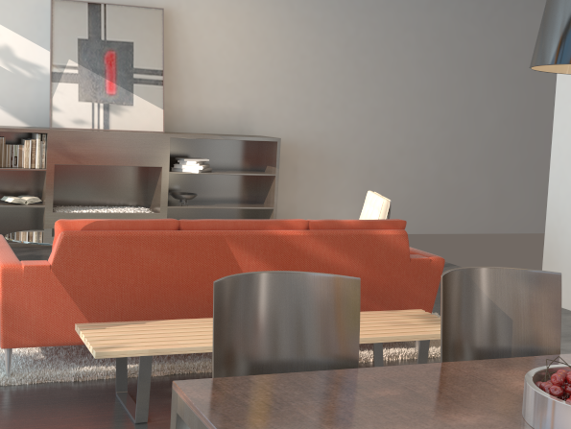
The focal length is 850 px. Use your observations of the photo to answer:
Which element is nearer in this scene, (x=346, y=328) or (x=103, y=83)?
(x=346, y=328)

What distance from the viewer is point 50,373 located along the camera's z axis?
442 centimetres

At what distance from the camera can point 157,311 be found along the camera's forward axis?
4545mm

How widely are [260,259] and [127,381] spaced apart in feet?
3.19

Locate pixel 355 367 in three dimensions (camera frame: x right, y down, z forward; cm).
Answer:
(21, 46, 263)

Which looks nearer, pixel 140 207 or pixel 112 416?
pixel 112 416

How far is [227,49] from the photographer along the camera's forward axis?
950 centimetres

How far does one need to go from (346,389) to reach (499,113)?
931cm

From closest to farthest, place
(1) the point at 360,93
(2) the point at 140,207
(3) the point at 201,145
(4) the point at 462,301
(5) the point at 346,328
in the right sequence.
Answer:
(5) the point at 346,328 → (4) the point at 462,301 → (2) the point at 140,207 → (3) the point at 201,145 → (1) the point at 360,93

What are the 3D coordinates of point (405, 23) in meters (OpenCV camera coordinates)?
(1.46, -2.33, 10.39)

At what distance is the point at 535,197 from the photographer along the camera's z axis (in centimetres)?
1154

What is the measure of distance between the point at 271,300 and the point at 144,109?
6.54 metres

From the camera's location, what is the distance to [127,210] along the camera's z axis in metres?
8.59

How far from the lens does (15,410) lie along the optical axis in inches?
156

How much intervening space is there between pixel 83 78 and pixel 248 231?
183 inches

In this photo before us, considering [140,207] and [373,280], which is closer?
[373,280]

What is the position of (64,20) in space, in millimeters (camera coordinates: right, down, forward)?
(-2273, -1996, 8551)

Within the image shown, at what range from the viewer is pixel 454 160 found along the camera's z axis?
10944 millimetres

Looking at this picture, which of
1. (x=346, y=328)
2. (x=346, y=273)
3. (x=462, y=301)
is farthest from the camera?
(x=346, y=273)

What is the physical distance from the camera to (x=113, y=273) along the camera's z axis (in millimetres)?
4366

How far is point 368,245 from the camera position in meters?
4.94

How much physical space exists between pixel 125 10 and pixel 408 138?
388cm

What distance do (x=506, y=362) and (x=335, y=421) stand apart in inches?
33.3
